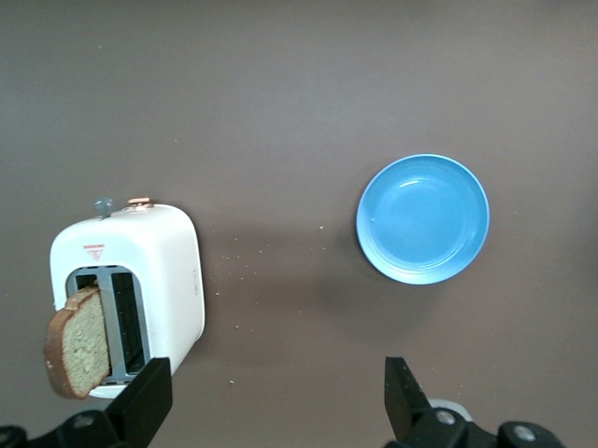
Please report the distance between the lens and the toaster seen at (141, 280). Maybe 41.2 cm.
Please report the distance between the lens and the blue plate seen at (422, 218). Maybe 56.0 cm.
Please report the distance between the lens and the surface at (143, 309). Maybe 41.9 cm.
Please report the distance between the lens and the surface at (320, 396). Maybe 61.8 cm.
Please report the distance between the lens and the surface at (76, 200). Maybe 56.1 cm.
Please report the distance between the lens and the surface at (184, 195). Maybe 56.0 cm.
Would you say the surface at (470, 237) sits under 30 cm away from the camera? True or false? false
